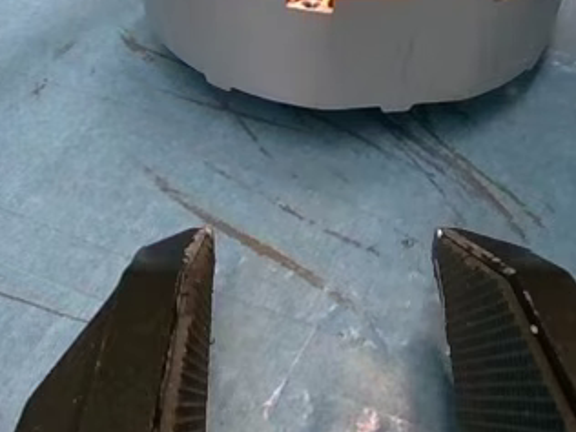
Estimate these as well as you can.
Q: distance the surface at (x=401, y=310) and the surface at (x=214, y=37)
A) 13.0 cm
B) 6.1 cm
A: B
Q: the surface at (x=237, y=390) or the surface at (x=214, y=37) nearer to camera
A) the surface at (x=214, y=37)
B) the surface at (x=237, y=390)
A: B
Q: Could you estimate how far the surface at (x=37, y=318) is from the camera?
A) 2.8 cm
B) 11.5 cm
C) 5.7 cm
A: B
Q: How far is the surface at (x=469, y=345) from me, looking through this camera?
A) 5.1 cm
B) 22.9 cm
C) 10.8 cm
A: C
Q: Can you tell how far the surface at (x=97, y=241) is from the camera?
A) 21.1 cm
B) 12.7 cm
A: B
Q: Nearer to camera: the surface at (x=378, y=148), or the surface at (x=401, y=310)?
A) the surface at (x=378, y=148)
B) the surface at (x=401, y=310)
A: B
